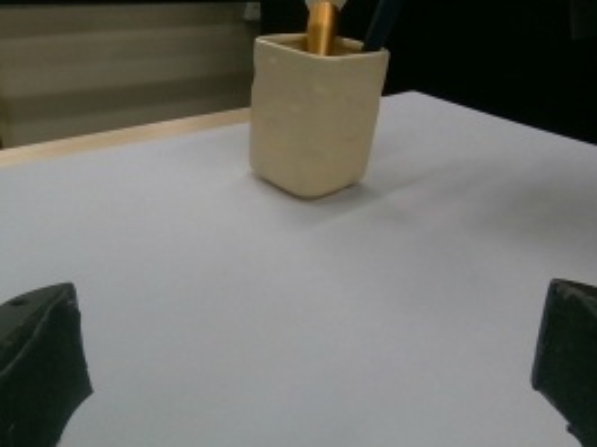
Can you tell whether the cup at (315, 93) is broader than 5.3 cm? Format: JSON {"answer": true}
